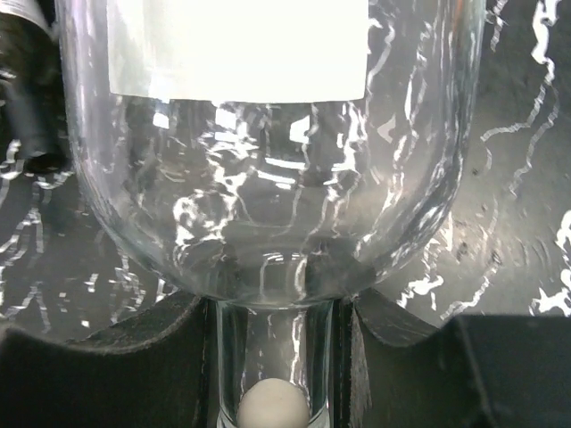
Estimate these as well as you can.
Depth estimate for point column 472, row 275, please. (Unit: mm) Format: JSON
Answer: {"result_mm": 259}
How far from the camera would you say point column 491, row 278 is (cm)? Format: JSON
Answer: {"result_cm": 25.6}
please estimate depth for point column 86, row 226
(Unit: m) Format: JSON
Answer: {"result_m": 0.346}
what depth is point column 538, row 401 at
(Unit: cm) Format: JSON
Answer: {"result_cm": 2.9}
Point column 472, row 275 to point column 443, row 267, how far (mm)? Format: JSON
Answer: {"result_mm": 19}
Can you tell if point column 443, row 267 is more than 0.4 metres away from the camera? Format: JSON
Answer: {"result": false}
